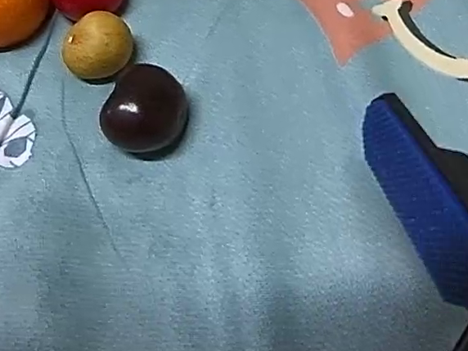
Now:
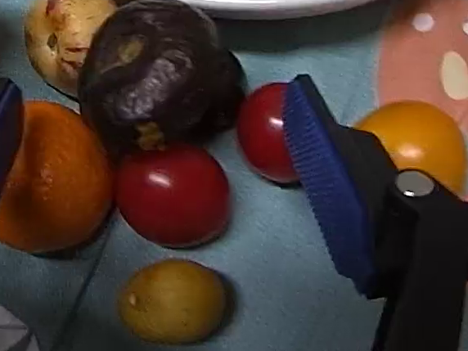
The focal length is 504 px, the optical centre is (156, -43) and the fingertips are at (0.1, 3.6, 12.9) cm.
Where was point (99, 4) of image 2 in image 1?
out of view
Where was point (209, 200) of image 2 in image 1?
out of view
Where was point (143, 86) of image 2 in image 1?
out of view
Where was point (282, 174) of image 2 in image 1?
out of view
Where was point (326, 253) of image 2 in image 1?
[198, 8]
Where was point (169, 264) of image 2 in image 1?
[87, 14]
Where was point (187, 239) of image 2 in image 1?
[100, 9]
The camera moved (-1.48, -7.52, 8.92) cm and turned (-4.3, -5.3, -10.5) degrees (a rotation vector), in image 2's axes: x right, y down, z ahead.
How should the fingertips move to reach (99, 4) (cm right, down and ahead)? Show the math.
In image 1: out of view, so can't triangulate
Depth: about 16.8 cm
Right of the camera = (x - centre x) * depth / focal length = (99 - 156) * 16.8 / 504 = -1.9 cm
Down from the camera = (y - centre y) * depth / focal length = (4 - (-43)) * 16.8 / 504 = 1.6 cm
Offset = (right, down, depth) - fingertips = (-1.9, 1.6, 16.8) - (0.1, 3.6, 12.9) = (-2.0, -2.0, 3.9) cm
Would the fingertips close on that exact spot? no
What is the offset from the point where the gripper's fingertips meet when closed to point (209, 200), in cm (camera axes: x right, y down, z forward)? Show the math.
In image 1: out of view, so can't triangulate
Depth: about 12.2 cm
Right of the camera: about 1.4 cm
Down from the camera: about 6.5 cm
Offset = (right, down, depth) - fingertips = (1.4, 6.5, 12.2) - (0.1, 3.6, 12.9) = (1.3, 2.9, -0.7) cm
Would the fingertips close on that exact spot? no
